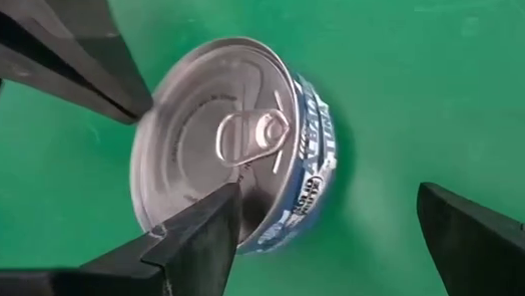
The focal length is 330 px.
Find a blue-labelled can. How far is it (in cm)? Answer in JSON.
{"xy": [234, 126], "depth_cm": 13.1}
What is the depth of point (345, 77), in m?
0.152
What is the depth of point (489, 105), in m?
0.130
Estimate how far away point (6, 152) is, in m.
0.222
